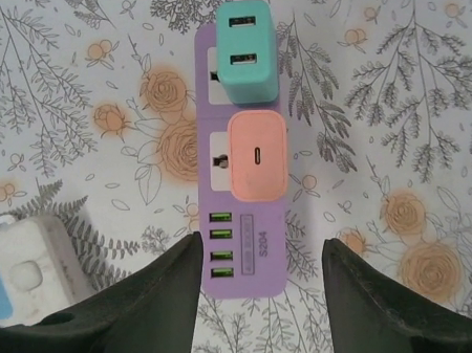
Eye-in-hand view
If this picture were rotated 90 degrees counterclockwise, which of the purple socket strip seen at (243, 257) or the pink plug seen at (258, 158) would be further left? The pink plug.
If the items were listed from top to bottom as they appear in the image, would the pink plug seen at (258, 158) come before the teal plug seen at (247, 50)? No.
